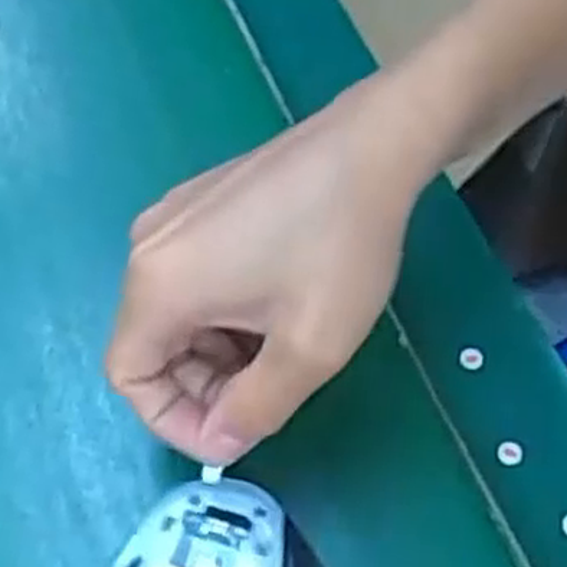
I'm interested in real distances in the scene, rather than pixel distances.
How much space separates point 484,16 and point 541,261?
0.43 meters

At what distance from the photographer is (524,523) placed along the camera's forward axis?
37.5cm

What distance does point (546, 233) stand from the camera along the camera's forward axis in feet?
2.45

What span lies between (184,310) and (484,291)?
0.15 meters

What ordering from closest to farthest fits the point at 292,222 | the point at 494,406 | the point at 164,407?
the point at 292,222
the point at 164,407
the point at 494,406

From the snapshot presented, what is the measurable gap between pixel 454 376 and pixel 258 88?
17.0 centimetres

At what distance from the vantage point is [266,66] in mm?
480

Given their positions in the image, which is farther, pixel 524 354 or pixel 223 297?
pixel 524 354

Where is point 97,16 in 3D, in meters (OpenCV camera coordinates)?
(-0.093, -0.133, 0.508)

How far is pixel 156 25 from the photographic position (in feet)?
1.67

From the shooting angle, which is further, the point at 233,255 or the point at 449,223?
the point at 449,223

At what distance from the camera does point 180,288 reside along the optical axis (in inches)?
12.34

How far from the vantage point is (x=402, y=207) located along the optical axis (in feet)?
1.01

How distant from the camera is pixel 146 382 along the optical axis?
341mm

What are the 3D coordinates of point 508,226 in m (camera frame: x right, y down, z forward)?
(0.160, -0.041, 0.740)

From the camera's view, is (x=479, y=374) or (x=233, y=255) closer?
(x=233, y=255)

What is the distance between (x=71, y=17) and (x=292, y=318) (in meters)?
0.27

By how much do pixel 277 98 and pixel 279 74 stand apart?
1.2cm

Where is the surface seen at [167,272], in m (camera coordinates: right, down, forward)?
(-0.035, -0.003, 0.313)

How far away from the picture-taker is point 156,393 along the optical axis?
345mm

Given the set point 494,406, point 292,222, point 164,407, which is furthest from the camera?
point 494,406

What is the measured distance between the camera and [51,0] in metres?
0.51

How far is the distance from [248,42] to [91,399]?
190 millimetres
